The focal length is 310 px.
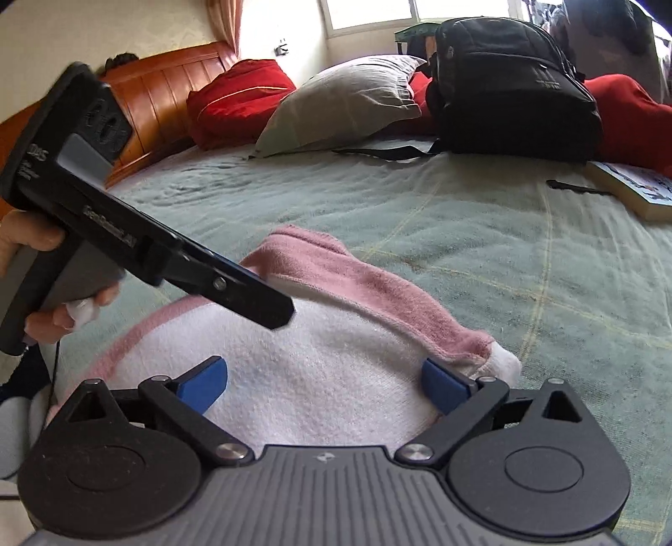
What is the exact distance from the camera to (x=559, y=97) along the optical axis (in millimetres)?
321

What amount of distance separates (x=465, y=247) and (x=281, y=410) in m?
0.225

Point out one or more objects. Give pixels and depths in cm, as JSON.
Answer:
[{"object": "grey pillow", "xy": [345, 101], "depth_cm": 62.9}, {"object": "wooden headboard", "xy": [164, 93], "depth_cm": 115.1}, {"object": "garment", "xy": [378, 294], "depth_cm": 19.1}, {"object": "black backpack", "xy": [513, 84], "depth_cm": 35.7}]

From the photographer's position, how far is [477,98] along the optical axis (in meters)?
0.394

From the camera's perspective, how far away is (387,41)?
1.869 metres

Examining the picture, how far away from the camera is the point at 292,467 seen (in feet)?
0.168

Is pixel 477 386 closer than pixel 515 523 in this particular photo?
No

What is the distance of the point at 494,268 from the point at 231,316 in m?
0.216

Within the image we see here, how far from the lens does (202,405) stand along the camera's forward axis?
11.0cm

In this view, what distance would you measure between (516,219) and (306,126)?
22.13 inches

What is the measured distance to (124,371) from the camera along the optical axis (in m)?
0.162

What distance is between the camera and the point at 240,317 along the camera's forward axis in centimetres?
18.7

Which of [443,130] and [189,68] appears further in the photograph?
[189,68]

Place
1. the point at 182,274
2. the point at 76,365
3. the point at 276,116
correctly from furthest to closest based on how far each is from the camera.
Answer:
the point at 276,116 > the point at 76,365 > the point at 182,274

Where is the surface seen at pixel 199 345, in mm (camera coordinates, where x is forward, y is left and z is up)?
(172, 75, -34)

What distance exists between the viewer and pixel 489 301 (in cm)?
21.4

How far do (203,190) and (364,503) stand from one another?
67.1 cm

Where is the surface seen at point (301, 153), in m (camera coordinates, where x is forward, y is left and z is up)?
(0.697, 0.058, 0.323)
